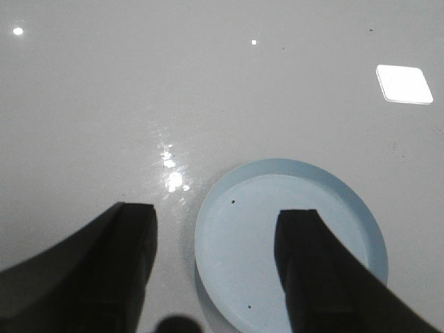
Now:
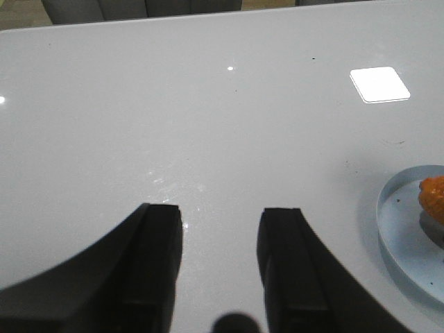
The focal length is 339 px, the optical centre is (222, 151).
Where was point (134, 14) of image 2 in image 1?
out of view
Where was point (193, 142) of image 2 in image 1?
[230, 92]
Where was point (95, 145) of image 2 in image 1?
[124, 75]
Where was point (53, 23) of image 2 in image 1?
out of view
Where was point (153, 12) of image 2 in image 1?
out of view
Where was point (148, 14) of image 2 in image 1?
out of view
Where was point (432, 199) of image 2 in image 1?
out of view
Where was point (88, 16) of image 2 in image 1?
out of view
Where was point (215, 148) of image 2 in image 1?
[253, 103]
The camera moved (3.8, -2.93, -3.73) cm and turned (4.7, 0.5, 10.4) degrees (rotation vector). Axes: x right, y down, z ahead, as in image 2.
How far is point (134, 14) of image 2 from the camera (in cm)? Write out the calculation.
In image 1: out of view, so can't triangulate
Estimated depth ≈ 96.3 cm
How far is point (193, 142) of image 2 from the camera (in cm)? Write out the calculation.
In image 1: (230, 92)
Lens distortion: small
With the camera's turn undone = (230, 92) rotated by (-4.7, -0.5, -10.4) degrees = (219, 120)
Parallax in x = 219 - 193 = 26 px
Pixels from centre = 219 - 222 = -3 px
Depth = (focal length * move right - pixels from centre * move ahead) / parallax = (339 * 3.8 - (-3) * (-3.73)) / 26 = (1288.2 - 11.19) / 26 = 1277.01 / 26 = 49.1 cm
